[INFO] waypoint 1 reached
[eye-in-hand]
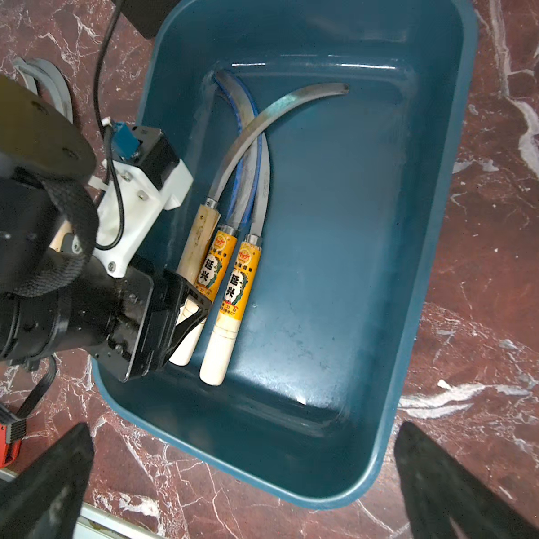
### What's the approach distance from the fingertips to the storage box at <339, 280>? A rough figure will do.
18 cm

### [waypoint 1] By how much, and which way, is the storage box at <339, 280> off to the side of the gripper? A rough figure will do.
9 cm right

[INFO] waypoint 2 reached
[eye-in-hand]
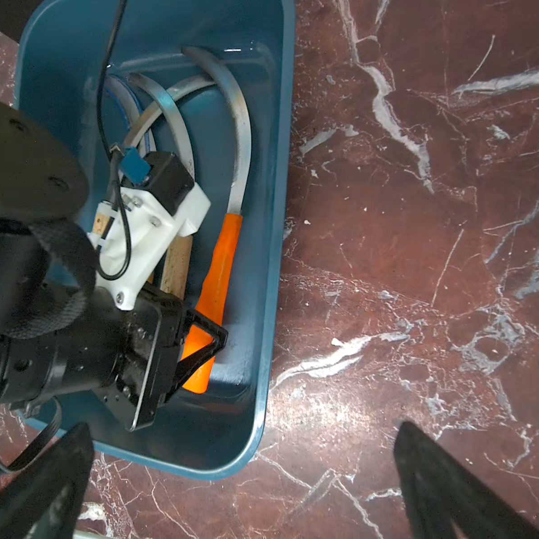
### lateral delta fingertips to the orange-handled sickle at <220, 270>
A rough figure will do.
2 cm left

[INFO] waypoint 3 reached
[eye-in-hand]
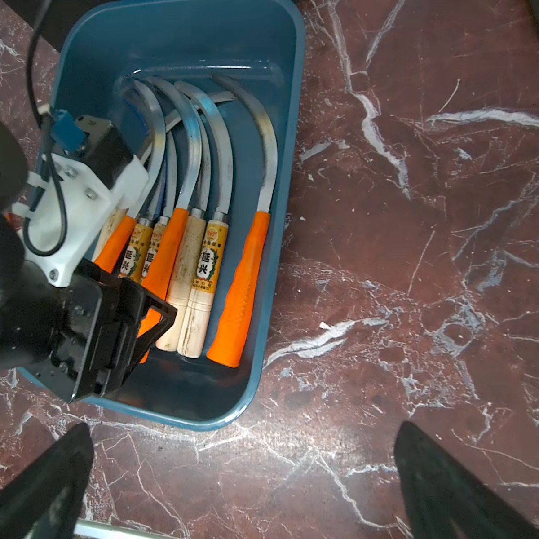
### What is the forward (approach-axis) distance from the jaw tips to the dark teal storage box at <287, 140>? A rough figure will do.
20 cm

